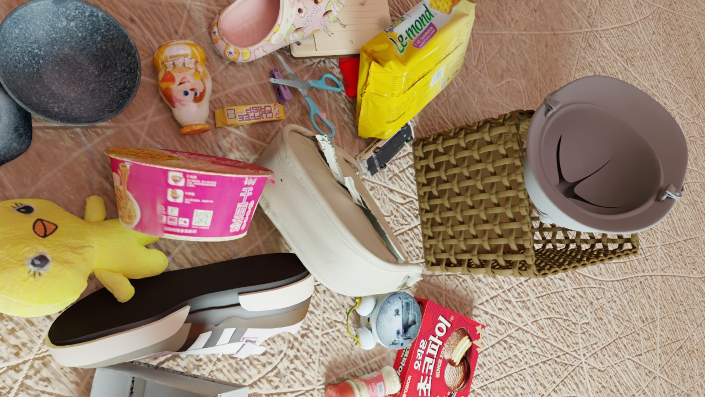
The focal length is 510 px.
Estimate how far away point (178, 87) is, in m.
0.581
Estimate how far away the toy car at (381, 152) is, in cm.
77.8
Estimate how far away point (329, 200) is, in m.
0.575
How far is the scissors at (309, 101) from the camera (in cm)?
71.9
